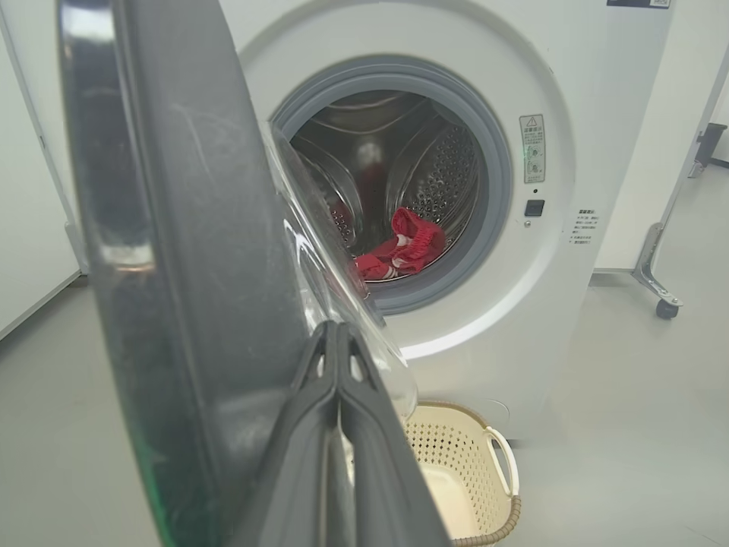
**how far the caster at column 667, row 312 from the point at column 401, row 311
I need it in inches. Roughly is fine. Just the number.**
36

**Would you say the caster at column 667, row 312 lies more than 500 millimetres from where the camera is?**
yes

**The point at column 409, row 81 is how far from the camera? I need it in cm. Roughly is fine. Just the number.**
38

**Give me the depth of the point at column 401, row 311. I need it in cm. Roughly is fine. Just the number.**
53

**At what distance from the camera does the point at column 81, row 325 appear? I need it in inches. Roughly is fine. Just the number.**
36

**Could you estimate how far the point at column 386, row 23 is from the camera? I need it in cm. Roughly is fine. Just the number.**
35

